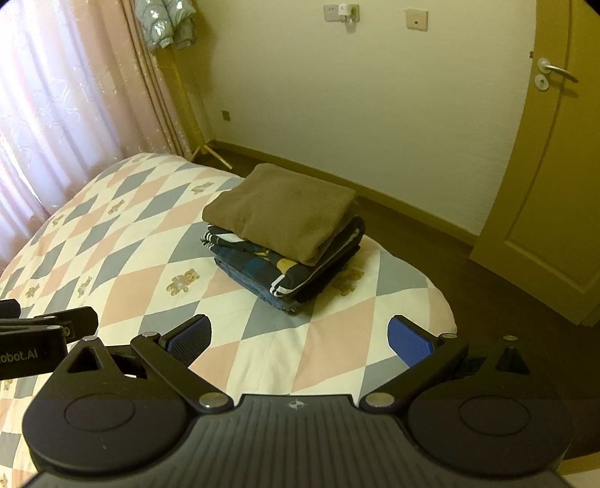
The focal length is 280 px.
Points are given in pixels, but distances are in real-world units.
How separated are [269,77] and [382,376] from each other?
164.0 centimetres

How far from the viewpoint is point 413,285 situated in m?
0.560

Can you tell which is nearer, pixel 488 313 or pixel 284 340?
pixel 284 340

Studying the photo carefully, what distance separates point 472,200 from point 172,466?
144.3 cm

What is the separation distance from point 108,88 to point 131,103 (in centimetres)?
21.6

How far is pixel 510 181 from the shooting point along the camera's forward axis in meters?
0.855

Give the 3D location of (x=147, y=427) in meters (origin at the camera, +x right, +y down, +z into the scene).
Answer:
(-0.031, 0.035, 0.043)

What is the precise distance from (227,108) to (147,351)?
2166 millimetres

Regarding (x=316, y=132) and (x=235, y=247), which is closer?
(x=235, y=247)

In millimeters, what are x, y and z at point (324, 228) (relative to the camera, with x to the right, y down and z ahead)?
(39, -43, 436)

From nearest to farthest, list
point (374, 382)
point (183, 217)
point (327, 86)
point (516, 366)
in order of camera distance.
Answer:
point (516, 366), point (374, 382), point (183, 217), point (327, 86)

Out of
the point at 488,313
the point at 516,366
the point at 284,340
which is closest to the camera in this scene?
the point at 516,366

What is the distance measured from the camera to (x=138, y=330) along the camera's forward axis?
1.739 feet

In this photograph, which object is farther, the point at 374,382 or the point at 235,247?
the point at 235,247

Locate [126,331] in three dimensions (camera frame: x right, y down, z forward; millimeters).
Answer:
(-389, 169, 527)

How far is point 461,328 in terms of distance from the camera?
3.362 feet

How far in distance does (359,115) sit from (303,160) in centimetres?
56.9

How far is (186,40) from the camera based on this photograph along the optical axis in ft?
4.092

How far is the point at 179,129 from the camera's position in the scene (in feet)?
5.952

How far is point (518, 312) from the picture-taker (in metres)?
0.994

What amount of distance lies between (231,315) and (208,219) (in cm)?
19.6

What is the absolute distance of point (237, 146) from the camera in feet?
6.892

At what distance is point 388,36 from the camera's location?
866mm
